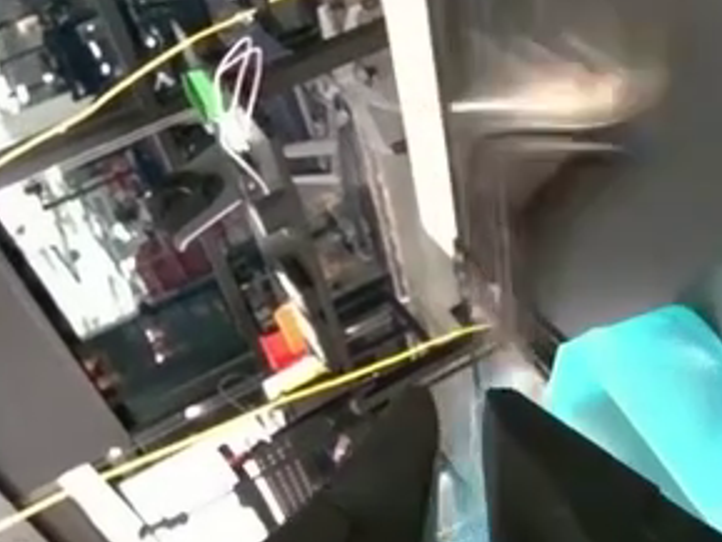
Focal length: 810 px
1. Which has the larger distance to the camera, the spot at pixel (x=151, y=198) or the spot at pixel (x=248, y=76)?
spot at pixel (x=151, y=198)
2. Is the spot at pixel (x=38, y=136) further away from the camera than the spot at pixel (x=328, y=333)?
yes
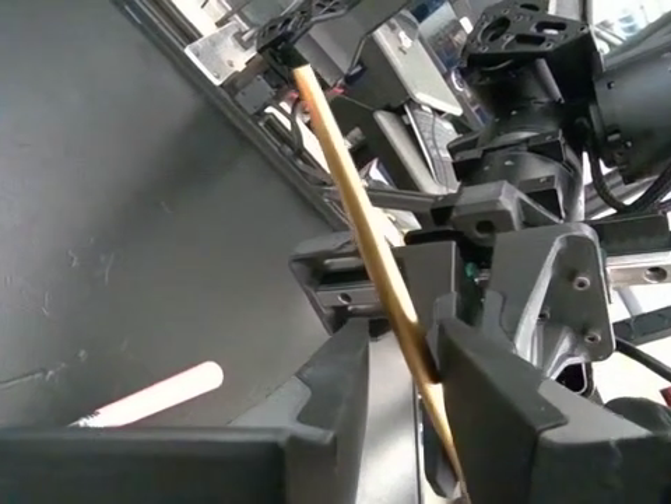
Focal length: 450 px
3. Which has the larger distance to the camera, the spot at pixel (x=32, y=318) or the spot at pixel (x=460, y=119)?
spot at pixel (x=460, y=119)
4. Is the spot at pixel (x=20, y=326) further away from the camera than the spot at pixel (x=345, y=55)?
no
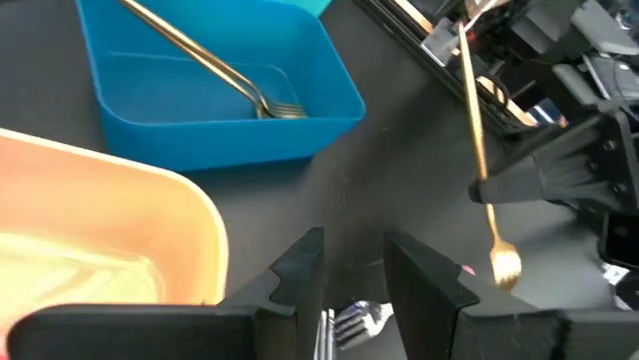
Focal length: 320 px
5. Which has the larger distance to the camera, the spot at pixel (x=401, y=158) or the spot at pixel (x=524, y=151)?
spot at pixel (x=401, y=158)
6. Is the spot at pixel (x=369, y=49) further away from the camera than the spot at pixel (x=482, y=221)?
yes
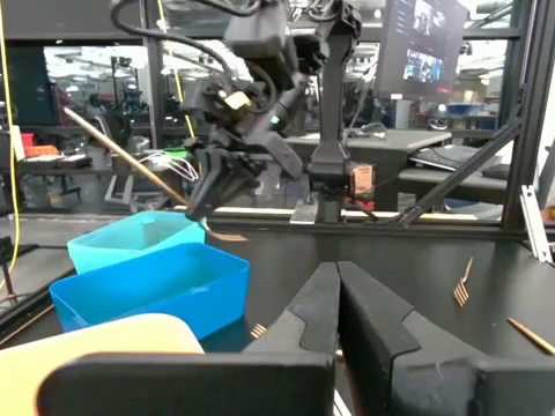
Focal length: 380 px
7. Which has the larger distance to the camera, the spot at pixel (x=157, y=234) or the spot at pixel (x=445, y=45)?
spot at pixel (x=445, y=45)
8. Is the spot at pixel (x=486, y=343) further away from the camera than the spot at pixel (x=354, y=245)?
no
